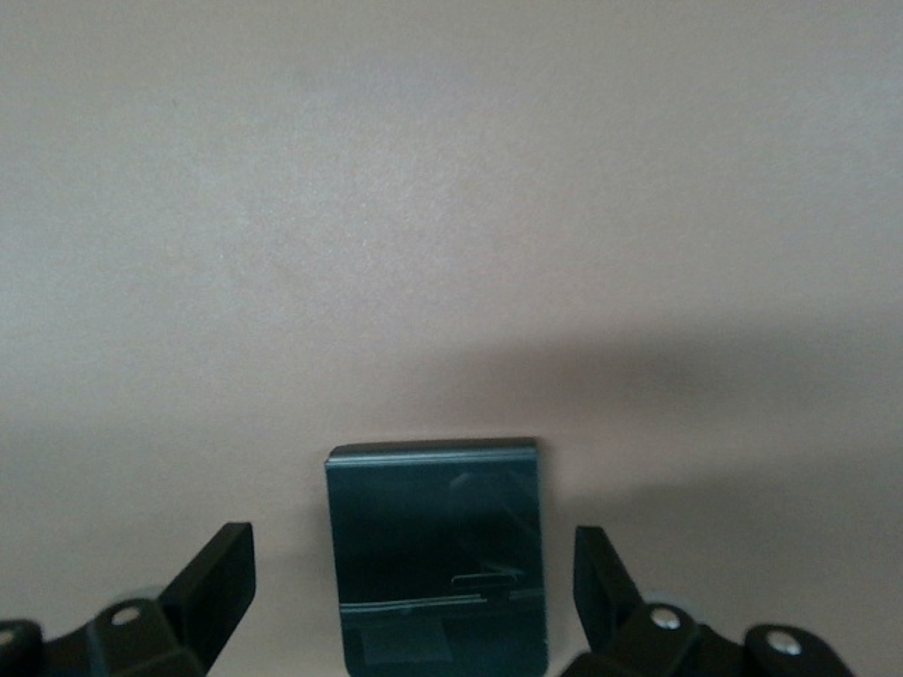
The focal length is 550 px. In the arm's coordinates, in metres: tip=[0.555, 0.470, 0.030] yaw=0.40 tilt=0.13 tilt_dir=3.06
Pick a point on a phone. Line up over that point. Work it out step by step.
Phone: at (438, 556)
Spot straight below the gripper: (427, 518)
Gap right in the picture ≈ 0.003 m
Gap up in the picture ≈ -0.013 m
Picture right, in the arm's axes = (cos(yaw), sin(yaw)) = (cos(0.40), sin(0.40)) = (0.921, 0.389)
Picture up, in the arm's axes = (-sin(yaw), cos(yaw)) = (-0.389, 0.921)
Move = gap right × picture right + gap up × picture up = 0.003 × (0.921, 0.389) + (-0.013) × (-0.389, 0.921) = (0.008, -0.011) m
Target = tip + move = (0.555, 0.470) + (0.008, -0.011) = (0.563, 0.459) m
Length of the move = √(0.008² + (-0.011)²) = 0.014 m
Lined up already (within 0.02 m)? 0.014 < 0.02, so yes
